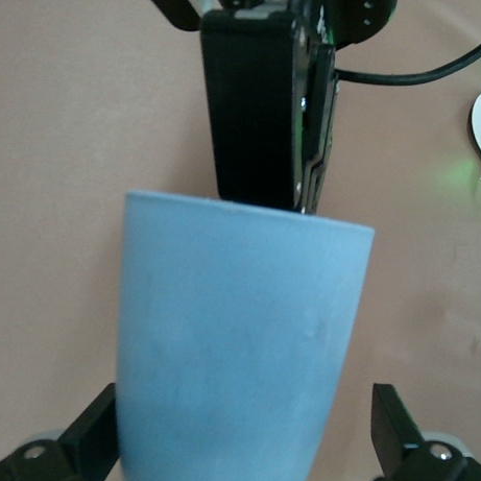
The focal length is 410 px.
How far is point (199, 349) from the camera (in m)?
0.102
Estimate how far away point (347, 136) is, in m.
0.584
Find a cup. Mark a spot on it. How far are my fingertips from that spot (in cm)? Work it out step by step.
Where the fingertips would meet: at (252, 407), depth ~ 16.4 cm
Cup: at (240, 294), depth ~ 9.8 cm
Ahead = object depth - fingertip depth = 9.8 - 16.4 = -6.6 cm
Right of the fingertips ~ 0.1 cm
Down from the fingertips ~ -5.3 cm
Distance = sqrt(ahead**2 + right**2 + down**2) = sqrt((-6.6)**2 + 0.1**2 + (-5.3)**2) = 8.5 cm
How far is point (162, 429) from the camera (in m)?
0.111
